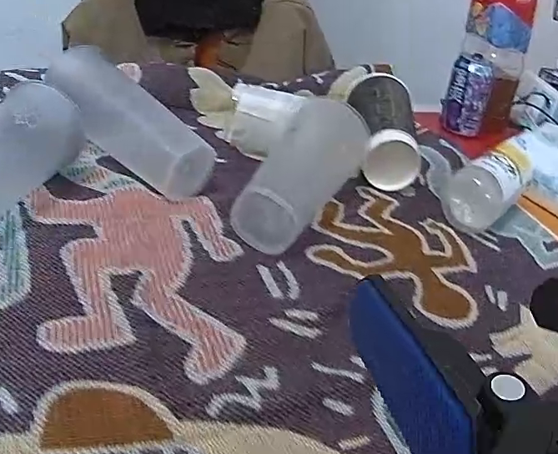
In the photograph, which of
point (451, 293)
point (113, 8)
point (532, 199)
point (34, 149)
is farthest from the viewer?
point (113, 8)

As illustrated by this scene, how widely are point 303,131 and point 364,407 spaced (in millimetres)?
245

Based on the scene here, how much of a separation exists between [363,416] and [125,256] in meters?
0.203

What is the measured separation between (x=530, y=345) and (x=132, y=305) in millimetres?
307

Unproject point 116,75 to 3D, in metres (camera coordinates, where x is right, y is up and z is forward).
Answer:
(-0.158, 0.149, 0.471)

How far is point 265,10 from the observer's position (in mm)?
1024

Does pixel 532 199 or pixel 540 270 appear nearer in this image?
pixel 540 270

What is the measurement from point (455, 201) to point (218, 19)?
767 millimetres

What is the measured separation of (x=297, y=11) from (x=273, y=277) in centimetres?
78.6

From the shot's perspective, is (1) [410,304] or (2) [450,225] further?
(2) [450,225]

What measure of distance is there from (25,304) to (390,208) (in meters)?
0.351

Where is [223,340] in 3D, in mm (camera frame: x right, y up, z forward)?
(-33, -73, 321)

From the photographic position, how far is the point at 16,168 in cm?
35.5

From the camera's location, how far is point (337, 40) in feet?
6.049

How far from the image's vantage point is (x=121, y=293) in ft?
1.094

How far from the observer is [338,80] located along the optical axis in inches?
26.98

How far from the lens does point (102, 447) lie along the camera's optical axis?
0.236m

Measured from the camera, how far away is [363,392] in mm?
310

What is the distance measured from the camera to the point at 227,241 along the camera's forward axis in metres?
0.408

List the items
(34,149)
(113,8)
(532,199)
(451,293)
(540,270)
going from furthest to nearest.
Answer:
(113,8)
(532,199)
(540,270)
(451,293)
(34,149)

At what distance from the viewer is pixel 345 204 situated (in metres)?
0.498

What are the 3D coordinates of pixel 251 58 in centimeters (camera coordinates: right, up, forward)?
(-5.1, 35.4, 104.8)
